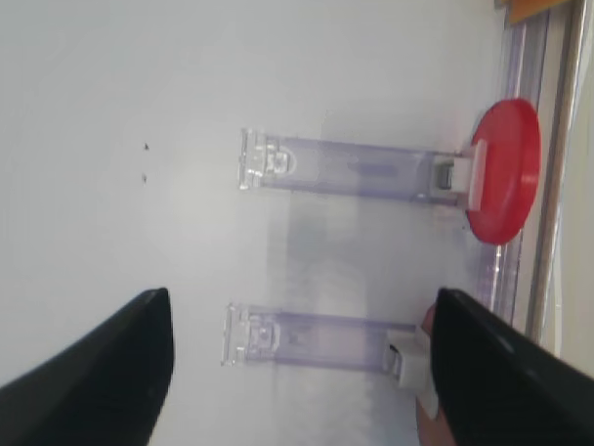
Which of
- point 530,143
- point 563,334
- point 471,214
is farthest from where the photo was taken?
point 563,334

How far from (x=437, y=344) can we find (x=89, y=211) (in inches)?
10.50

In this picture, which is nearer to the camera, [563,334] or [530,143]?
[530,143]

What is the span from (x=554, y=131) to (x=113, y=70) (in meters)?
0.293

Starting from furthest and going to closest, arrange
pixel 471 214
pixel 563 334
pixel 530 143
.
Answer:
1. pixel 563 334
2. pixel 471 214
3. pixel 530 143

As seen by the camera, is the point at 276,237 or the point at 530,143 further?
the point at 276,237

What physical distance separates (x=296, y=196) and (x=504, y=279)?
0.152 meters

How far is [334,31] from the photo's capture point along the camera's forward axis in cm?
31.0

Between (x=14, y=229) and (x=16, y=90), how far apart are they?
0.090 meters

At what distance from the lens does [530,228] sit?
325 mm

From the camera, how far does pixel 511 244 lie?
326 millimetres

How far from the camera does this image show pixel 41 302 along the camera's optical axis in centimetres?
32.3

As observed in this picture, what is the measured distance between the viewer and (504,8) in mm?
310

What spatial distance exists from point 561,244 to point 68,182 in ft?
1.083

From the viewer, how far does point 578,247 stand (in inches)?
12.80

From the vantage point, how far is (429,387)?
279 mm

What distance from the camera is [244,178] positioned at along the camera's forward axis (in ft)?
1.041

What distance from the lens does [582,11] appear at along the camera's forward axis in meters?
0.311

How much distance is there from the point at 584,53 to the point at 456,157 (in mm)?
121

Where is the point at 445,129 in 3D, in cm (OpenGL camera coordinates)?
(9.9, 6.2, -31.6)

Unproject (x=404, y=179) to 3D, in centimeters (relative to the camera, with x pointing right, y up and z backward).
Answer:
(7.2, 2.9, -31.9)

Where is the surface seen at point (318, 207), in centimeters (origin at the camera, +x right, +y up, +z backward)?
(1.5, 1.0, -32.0)
